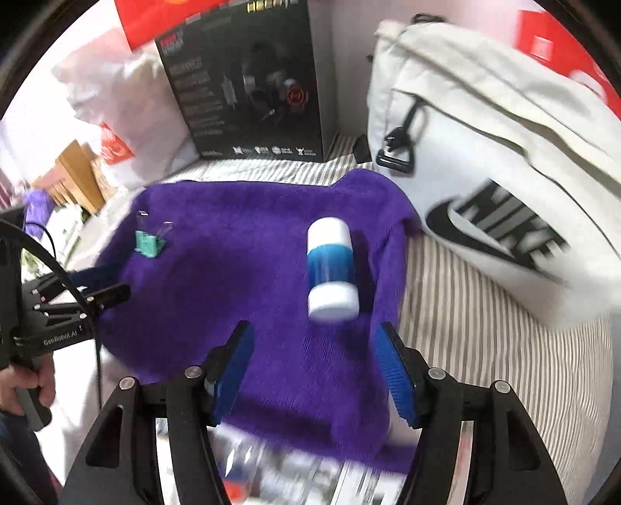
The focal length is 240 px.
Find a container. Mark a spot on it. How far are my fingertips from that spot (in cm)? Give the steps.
Where the fingertips would meet: pixel (317, 329), depth ~ 12.9 cm
Container: pixel (332, 268), depth ~ 16.6 cm
Forward = object depth - fingertip depth = 16.6 - 12.9 = 3.7 cm
Right of the fingertips ~ 1.0 cm
Down from the fingertips ~ -3.3 cm
Straight-line distance = sqrt(forward**2 + right**2 + down**2) = sqrt(3.7**2 + 1.0**2 + (-3.3)**2) = 5.1 cm
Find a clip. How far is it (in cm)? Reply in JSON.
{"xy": [150, 243], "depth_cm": 22.6}
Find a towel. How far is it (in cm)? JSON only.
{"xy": [241, 280], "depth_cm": 20.6}
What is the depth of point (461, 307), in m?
0.18
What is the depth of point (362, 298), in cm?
18.4
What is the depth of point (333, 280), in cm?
16.0
